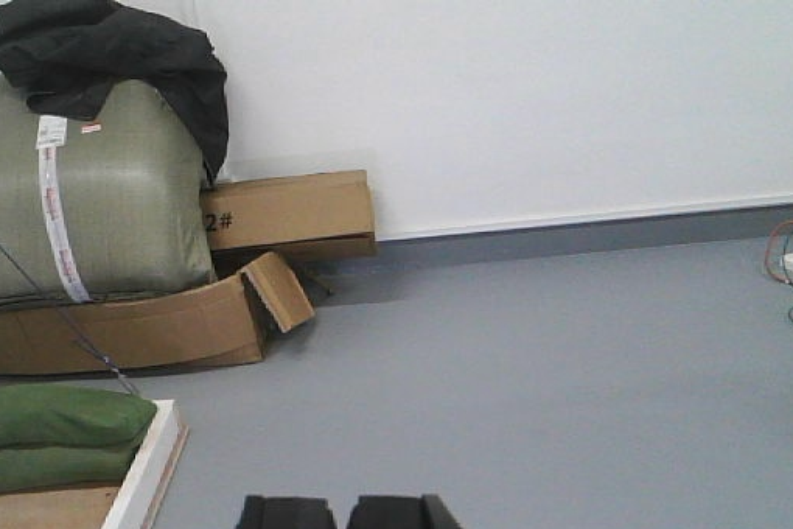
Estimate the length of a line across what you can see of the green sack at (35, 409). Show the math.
Actual span ≈ 12.8 cm
Endpoints: (34, 385), (37, 444)
Span in pixels = √((37 − 34)² + (444 − 385)²) = 59 px
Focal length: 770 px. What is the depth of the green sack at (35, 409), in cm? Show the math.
Depth = focal length × actual span ÷ span in pixels = 770 × 12.8 ÷ 59 = 167.1 cm
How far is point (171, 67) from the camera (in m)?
2.018
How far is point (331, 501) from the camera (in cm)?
153.2
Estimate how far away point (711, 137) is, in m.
2.272
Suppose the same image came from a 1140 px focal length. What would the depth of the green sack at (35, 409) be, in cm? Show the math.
Depth = focal length × actual span ÷ span in pixels = 1140 × 12.8 ÷ 59 = 247.3 cm
